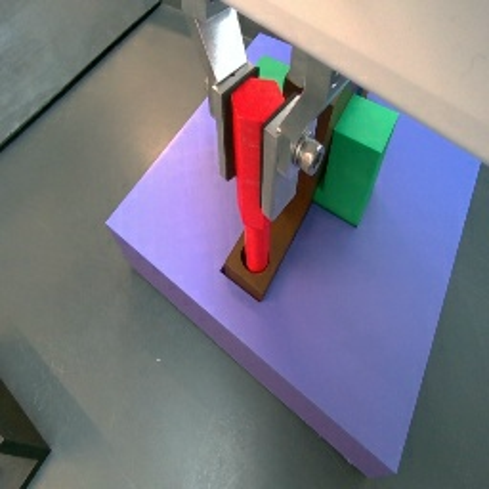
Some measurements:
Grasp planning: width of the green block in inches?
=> 1.2 in
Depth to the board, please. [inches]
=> 7.0 in
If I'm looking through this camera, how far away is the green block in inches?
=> 7.2 in
